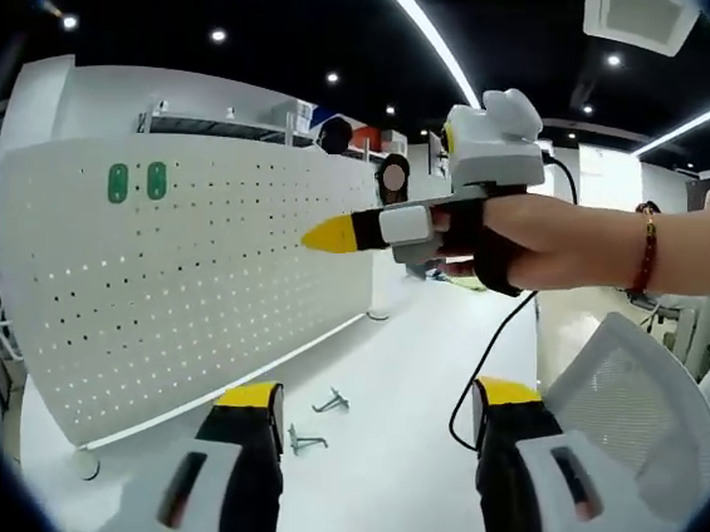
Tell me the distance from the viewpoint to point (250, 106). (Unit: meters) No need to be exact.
2.65 meters
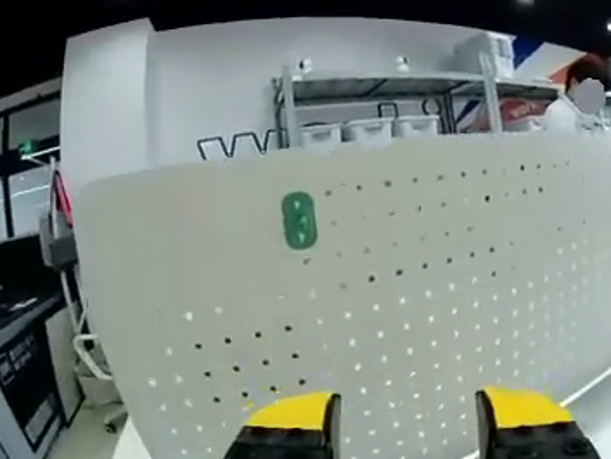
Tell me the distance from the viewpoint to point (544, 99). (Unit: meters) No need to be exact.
3.12 meters
